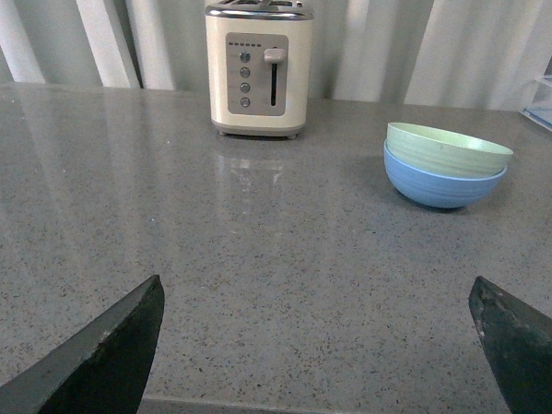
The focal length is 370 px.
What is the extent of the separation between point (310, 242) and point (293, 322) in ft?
0.328

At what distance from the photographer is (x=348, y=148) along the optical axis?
56.3cm

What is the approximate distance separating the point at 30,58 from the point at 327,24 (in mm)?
635

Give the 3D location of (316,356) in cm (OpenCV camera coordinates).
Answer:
(2.8, 10.1, 24.8)

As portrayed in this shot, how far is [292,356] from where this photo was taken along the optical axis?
0.247 m

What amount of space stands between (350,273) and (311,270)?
0.114 feet

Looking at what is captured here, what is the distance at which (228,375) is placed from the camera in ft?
0.767

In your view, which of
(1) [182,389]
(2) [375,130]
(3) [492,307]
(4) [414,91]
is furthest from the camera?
(4) [414,91]

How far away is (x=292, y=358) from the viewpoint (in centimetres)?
24.6

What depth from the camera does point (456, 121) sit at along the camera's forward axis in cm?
71.1

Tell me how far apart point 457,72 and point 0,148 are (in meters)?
0.825

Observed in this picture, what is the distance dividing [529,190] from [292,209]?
319 millimetres

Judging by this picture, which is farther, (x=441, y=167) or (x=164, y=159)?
(x=164, y=159)

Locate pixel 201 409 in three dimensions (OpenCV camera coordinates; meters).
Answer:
(-0.045, 0.121, 0.217)

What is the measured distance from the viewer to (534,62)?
72.3 centimetres

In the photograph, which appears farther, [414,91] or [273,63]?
[414,91]

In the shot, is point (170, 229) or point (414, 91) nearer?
point (170, 229)

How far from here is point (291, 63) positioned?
49.6cm

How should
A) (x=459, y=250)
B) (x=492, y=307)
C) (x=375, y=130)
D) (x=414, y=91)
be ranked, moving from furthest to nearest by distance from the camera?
(x=414, y=91)
(x=375, y=130)
(x=459, y=250)
(x=492, y=307)

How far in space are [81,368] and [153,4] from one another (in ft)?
2.624

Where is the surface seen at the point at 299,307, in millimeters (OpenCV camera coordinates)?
(19, 78, 285)

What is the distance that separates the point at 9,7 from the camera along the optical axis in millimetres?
740

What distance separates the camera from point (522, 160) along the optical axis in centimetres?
55.9
